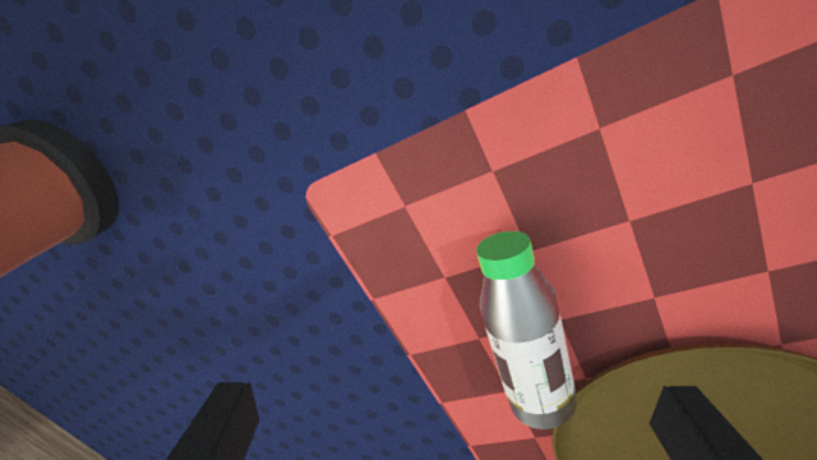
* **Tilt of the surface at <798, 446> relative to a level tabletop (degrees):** 0
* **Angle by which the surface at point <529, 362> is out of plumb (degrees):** 88
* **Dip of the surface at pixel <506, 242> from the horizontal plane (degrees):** 90
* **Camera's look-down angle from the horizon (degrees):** 58
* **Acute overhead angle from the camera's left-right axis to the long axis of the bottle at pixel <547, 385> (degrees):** 71
